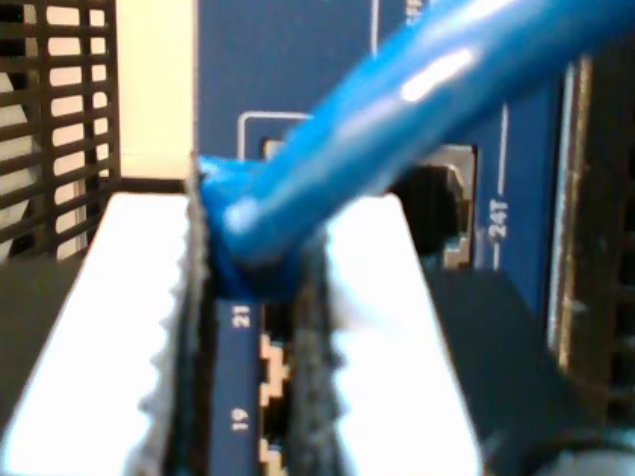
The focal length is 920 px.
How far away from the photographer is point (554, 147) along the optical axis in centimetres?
11.1

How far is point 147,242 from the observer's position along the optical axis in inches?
3.77

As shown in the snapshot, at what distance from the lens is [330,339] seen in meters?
0.08

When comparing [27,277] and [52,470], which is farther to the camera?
[27,277]

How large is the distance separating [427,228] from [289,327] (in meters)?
0.02

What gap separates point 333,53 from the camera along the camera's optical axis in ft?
0.37

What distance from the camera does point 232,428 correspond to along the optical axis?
0.408ft

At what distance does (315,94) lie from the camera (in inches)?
4.46

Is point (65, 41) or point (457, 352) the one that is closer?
point (457, 352)

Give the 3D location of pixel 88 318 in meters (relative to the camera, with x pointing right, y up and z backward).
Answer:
(-0.021, -0.007, -0.082)

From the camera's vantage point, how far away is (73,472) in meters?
0.06

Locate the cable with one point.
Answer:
(451, 67)

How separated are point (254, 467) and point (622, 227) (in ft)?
0.19

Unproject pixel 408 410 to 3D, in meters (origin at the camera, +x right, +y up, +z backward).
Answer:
(0.007, -0.013, -0.071)

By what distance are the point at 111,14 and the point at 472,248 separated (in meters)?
0.45

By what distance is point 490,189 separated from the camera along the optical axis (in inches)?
4.46

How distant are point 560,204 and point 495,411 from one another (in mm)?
41

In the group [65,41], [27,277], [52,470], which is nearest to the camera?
[52,470]
